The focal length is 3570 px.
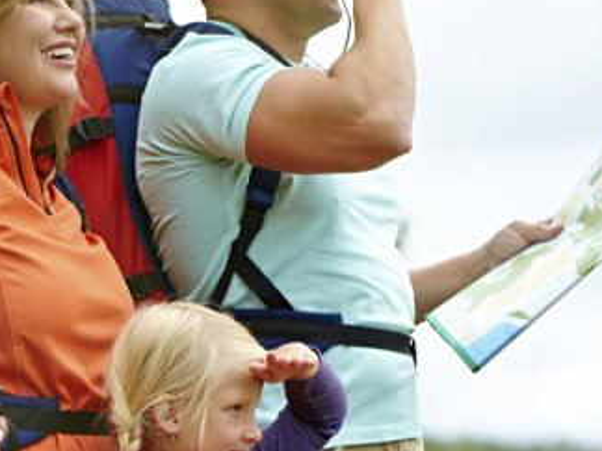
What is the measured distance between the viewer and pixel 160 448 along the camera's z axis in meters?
5.14

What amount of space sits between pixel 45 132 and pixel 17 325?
72 cm

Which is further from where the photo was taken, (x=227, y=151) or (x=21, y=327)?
(x=227, y=151)

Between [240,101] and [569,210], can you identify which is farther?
[569,210]

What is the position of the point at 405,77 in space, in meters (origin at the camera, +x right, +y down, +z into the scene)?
(0.17, -0.24, 5.86)

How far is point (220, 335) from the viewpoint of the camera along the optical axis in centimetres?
525

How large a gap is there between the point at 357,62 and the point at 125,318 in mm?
785

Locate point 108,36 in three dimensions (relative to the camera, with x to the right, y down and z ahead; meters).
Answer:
(-0.35, -0.34, 6.46)

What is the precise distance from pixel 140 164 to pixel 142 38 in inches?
13.6

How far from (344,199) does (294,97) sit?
0.37 m

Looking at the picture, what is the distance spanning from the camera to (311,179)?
6100 millimetres

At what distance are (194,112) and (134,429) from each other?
1.06 m

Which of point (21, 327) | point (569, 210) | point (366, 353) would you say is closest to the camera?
point (21, 327)

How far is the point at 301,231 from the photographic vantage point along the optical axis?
6018mm

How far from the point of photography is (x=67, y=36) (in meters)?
5.46

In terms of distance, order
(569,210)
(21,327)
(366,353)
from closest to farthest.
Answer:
(21,327) < (366,353) < (569,210)

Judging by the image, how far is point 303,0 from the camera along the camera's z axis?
6.56m

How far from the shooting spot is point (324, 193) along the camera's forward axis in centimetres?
609

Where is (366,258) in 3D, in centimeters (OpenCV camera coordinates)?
(11, 6, 605)

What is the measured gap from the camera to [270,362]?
5.10m

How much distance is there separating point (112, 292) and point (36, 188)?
0.67 ft

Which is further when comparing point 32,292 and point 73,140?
point 73,140

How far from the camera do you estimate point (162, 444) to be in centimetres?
513
